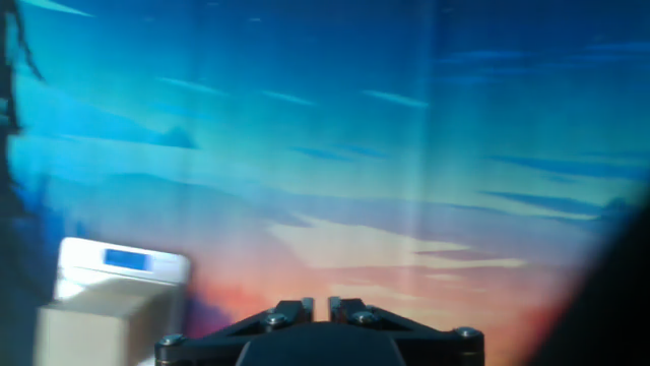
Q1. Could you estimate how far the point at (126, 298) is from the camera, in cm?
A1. 40.2cm, roughly.

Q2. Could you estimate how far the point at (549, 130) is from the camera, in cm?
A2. 43.5cm, roughly.

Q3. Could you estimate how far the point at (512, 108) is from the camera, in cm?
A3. 43.4cm, roughly.

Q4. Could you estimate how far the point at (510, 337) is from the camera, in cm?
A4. 43.4cm, roughly.

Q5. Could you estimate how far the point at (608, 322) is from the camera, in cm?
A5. 43.6cm, roughly.

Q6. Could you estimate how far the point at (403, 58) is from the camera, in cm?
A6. 43.1cm, roughly.

